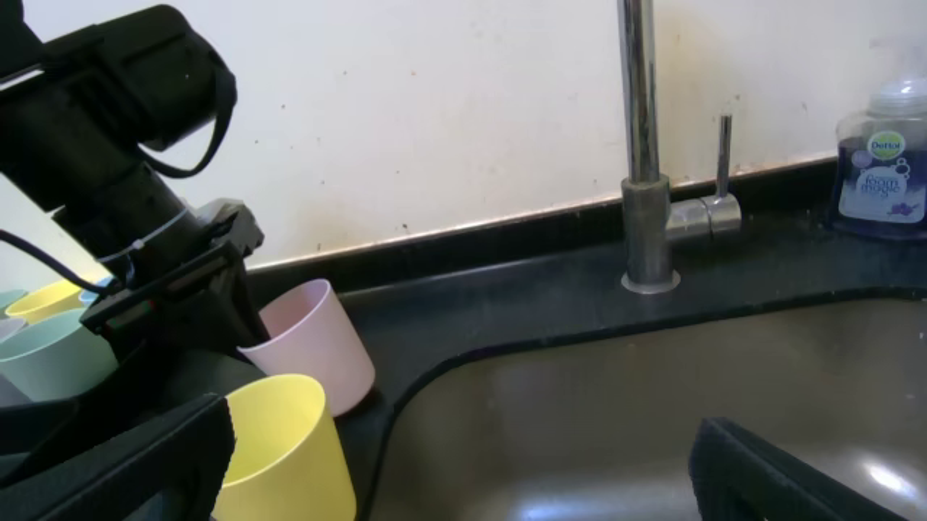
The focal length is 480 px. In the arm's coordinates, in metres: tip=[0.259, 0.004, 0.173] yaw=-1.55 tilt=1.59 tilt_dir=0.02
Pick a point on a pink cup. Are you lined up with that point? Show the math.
Pink cup: at (313, 345)
Spot straight below the gripper: below the image
Error right in the image ≈ -0.126 m
Error up in the image ≈ 0.180 m
Image right, in the arm's axes = (cos(yaw), sin(yaw)) = (cos(-1.55), sin(-1.55)) = (0.021, -1.000)
Image up, in the arm's axes = (-sin(yaw), cos(yaw)) = (1.000, 0.021)
Move = error right * image right + error up * image up = -0.126 * (0.021, -1.000) + 0.180 * (1.000, 0.021) = (0.177, 0.130) m
Target = tip + move = (0.259, 0.004) + (0.177, 0.130) = (0.436, 0.134) m
Distance to move = sqrt(0.177^2 + 0.130^2) = 0.220 m
Lined up (within 0.02 m)? 0.220 >= 0.02, so no
